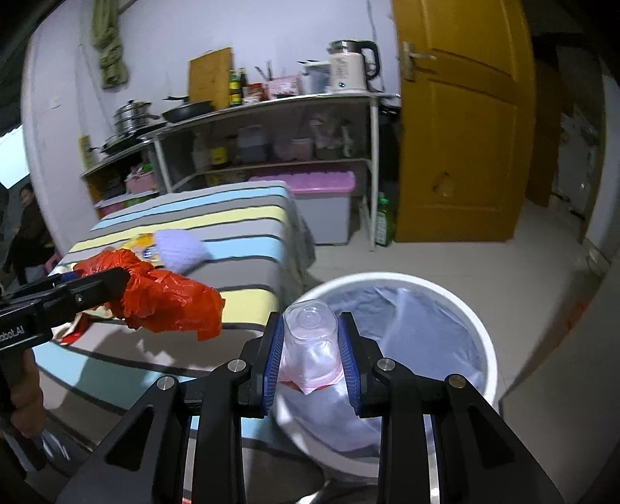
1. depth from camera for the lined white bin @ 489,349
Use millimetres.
181
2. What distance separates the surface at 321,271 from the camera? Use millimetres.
1051
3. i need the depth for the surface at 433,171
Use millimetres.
920
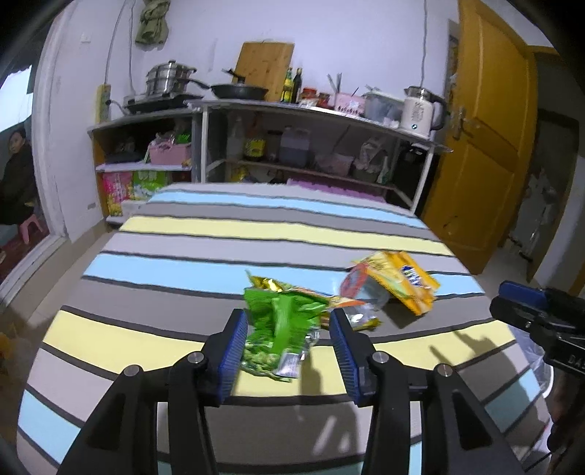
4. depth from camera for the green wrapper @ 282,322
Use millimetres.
147
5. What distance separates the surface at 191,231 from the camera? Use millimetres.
286
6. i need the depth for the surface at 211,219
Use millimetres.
320
